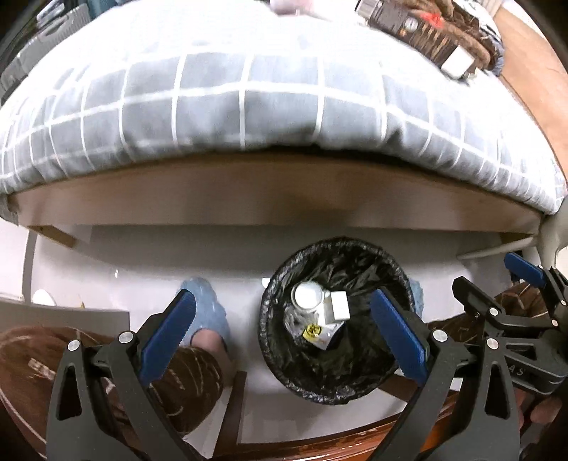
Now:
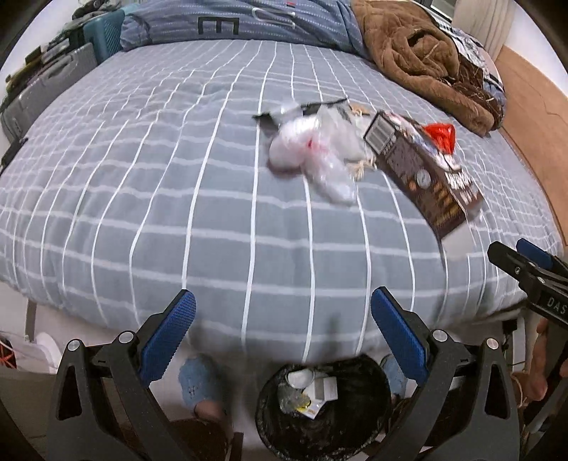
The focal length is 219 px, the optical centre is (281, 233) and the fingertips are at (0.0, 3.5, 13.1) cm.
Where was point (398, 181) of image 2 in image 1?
[390, 33]
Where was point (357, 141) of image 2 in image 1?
[348, 8]
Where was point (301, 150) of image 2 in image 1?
out of view
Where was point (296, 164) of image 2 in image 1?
[295, 3]
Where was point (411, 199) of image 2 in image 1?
[405, 42]
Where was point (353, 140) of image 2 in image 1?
[345, 10]
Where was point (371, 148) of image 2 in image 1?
[362, 15]
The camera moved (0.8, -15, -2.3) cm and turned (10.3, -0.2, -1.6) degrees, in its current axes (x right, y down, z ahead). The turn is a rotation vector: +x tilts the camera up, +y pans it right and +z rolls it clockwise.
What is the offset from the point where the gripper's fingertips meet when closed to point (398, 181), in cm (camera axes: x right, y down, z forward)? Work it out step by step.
Same point in image 1: (390, 33)
Lens distortion: too large to triangulate
Depth: about 21.5 cm
Right of the camera: about 13.0 cm
Down from the camera: about -5.8 cm
From the fingertips = (right, down, depth) - fingertips = (13.0, -5.8, 21.5) - (0.0, 3.5, 13.1) = (13.0, -9.3, 8.4) cm
Between the fingers? no
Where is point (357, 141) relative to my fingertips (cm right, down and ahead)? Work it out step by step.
Same point in image 1: (348, 8)
Lens distortion: too large to triangulate
Depth: about 22.4 cm
Right of the camera: about 8.6 cm
Down from the camera: about -10.5 cm
From the fingertips = (right, down, depth) - fingertips = (8.6, -10.5, 22.4) - (0.0, 3.5, 13.1) = (8.6, -14.0, 9.3) cm
Between the fingers? no
